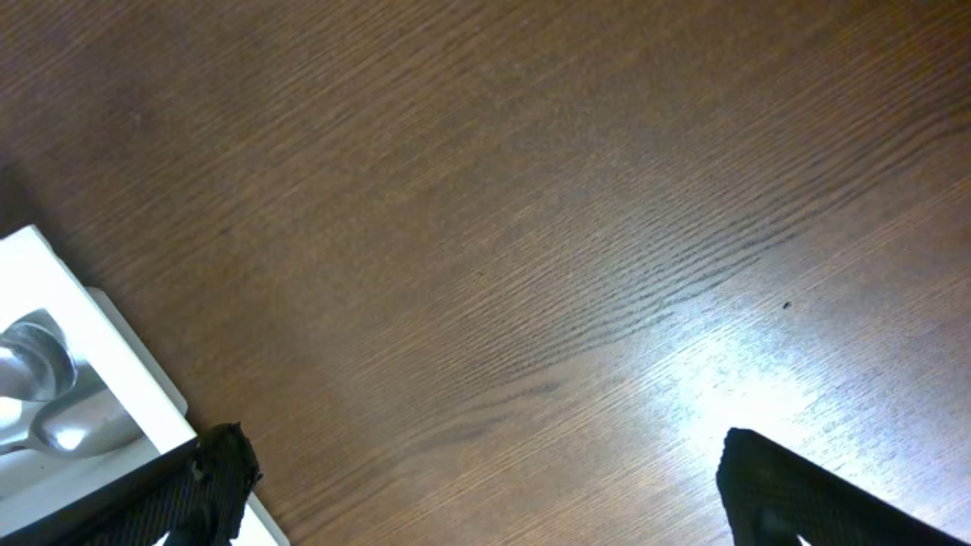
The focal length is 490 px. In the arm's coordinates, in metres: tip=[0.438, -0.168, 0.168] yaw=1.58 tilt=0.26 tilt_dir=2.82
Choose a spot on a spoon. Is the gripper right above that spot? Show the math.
Spoon: at (82, 425)
Spot straight below the gripper: (454, 278)
Gap right in the image ~ -0.191 m
Gap up in the image ~ -0.070 m
Image right, in the arm's axes = (cos(yaw), sin(yaw)) = (cos(1.58), sin(1.58)) = (-0.009, 1.000)
Image up, in the arm's axes = (-sin(yaw), cos(yaw)) = (-1.000, -0.009)
Move = gap right * image right + gap up * image up = -0.191 * (-0.009, 1.000) + (-0.070) * (-1.000, -0.009) = (0.072, -0.190) m
Goal = tip + move = (0.438, -0.168) + (0.072, -0.190) = (0.510, -0.358) m
Length of the move = sqrt(0.072**2 + (-0.190)**2) = 0.203 m
Lined up (within 0.02 m)? 0.203 >= 0.02, so no
